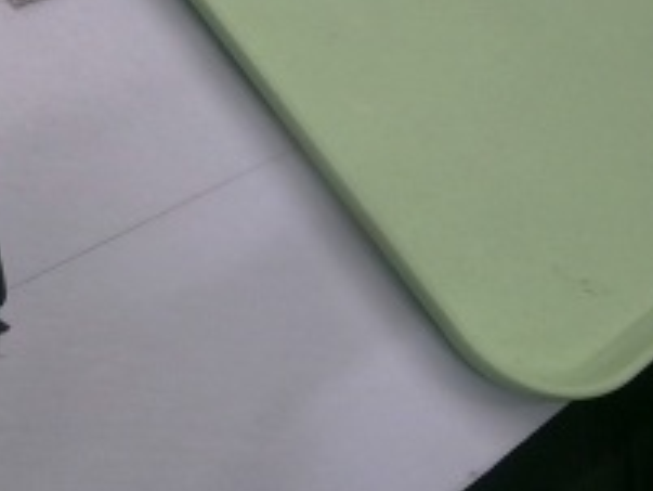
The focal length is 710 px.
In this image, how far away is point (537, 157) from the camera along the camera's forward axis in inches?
9.28

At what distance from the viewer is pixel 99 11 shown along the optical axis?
0.745ft

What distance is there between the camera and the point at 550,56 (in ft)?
0.848

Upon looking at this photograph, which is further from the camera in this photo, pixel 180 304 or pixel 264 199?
pixel 264 199

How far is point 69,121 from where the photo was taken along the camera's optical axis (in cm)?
20.7

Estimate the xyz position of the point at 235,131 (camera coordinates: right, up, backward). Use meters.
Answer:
(-0.029, 0.035, -0.218)

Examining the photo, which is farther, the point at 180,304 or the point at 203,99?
the point at 203,99

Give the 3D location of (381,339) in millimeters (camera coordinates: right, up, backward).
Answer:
(15, -26, -198)

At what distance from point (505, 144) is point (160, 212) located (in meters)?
0.115

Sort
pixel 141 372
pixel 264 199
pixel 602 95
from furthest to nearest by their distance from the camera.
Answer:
1. pixel 602 95
2. pixel 264 199
3. pixel 141 372

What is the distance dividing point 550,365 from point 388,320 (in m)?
0.048

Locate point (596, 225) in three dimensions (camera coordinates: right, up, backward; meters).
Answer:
(0.086, 0.006, -0.229)

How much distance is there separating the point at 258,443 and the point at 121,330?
4.6cm

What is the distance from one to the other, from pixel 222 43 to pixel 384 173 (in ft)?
0.232

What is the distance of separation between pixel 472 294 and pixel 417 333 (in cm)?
2.1

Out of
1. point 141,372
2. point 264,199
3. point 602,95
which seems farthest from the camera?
point 602,95

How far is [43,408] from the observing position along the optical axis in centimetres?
17.0

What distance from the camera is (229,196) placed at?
0.681 feet

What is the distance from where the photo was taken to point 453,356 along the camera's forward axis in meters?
0.201

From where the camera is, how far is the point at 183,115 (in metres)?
0.216

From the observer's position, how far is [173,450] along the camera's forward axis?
0.173 m

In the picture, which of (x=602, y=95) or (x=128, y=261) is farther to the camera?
(x=602, y=95)

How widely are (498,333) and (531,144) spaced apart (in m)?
0.071
